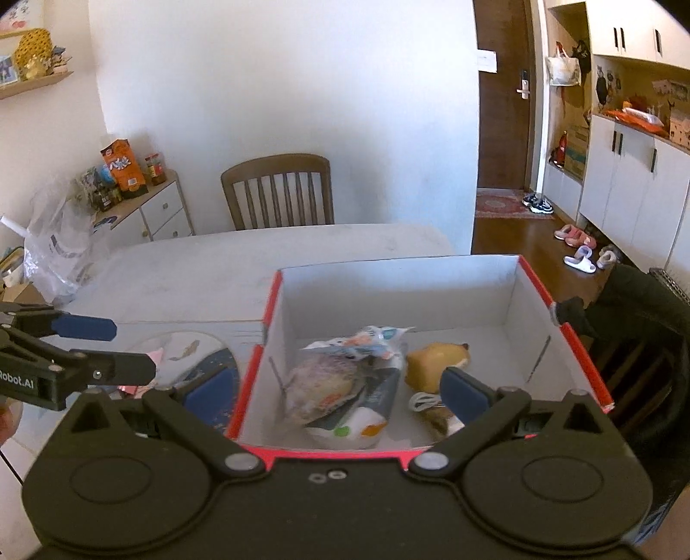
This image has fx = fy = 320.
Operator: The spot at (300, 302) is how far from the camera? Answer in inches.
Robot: 14.7 inches
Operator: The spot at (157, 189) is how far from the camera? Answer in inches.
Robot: 44.9 inches
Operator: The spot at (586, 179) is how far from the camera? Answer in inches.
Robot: 68.2 inches
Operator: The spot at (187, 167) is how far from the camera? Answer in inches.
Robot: 48.3 inches
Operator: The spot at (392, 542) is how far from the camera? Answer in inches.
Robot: 1.4 inches
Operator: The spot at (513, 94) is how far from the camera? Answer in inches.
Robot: 83.5 inches
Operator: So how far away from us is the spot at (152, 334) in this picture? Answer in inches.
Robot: 17.7 inches
